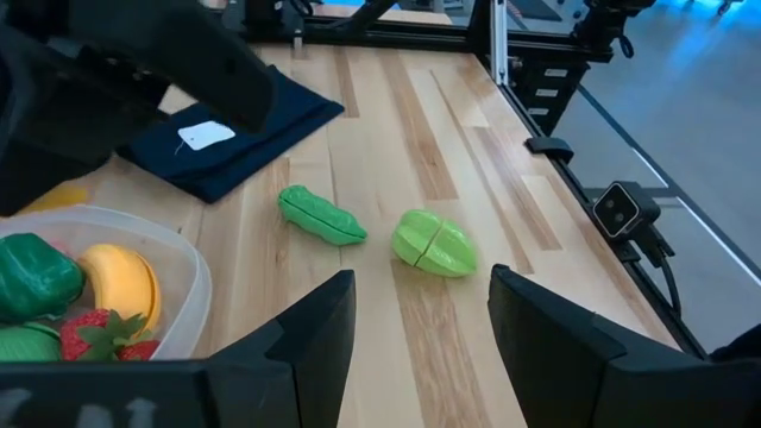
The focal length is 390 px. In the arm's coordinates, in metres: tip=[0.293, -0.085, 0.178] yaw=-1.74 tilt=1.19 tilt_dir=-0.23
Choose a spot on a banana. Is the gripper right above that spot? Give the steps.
Banana: at (120, 283)
Where the gripper would land: below the picture
Error right in the picture ≈ -0.168 m
Error up in the picture ≈ 0.090 m
Picture right, in the arm's axes = (cos(yaw), sin(yaw)) = (cos(-1.74), sin(-1.74)) = (-0.168, -0.986)
Picture up, in the arm's axes = (-sin(yaw), cos(yaw)) = (0.986, -0.168)
Move = error right × picture right + error up × picture up = -0.168 × (-0.168, -0.986) + 0.090 × (0.986, -0.168) = (0.117, 0.151) m
Target = tip + move = (0.293, -0.085) + (0.117, 0.151) = (0.410, 0.066) m
Length of the move = √(0.117² + 0.151²) = 0.191 m
Lined up (within 0.02 m)? 0.191 ≥ 0.02, so no
